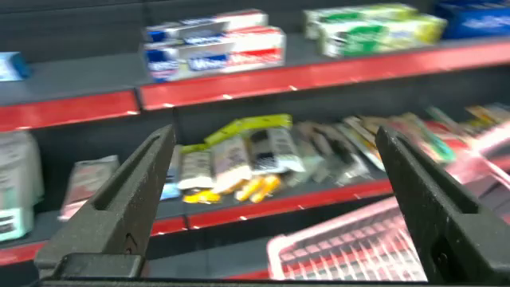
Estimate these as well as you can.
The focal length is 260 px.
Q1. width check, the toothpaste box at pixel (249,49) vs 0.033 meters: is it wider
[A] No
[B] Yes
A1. [B]

